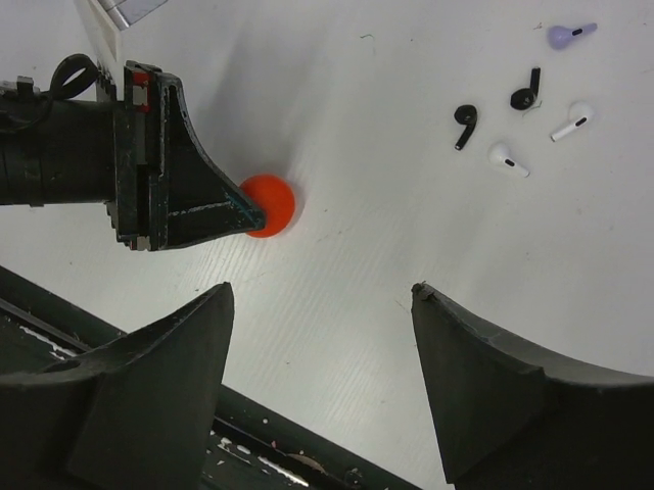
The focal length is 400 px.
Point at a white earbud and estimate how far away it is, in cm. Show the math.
Position in the image: (579, 114)
Opposite edges: (564, 136), (587, 103)
Size in pixels = sqrt((587 - 564)^2 + (136 - 103)^2) = 40 px
True size ≈ 2.9 cm
Distance = focal length * true size / size in pixels = 400 * 2.9 / 40 = 29.0 cm
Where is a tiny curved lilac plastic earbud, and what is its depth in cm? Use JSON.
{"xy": [559, 36], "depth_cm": 28.0}
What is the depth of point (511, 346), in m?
0.087
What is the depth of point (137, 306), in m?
0.344
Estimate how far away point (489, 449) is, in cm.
8.0
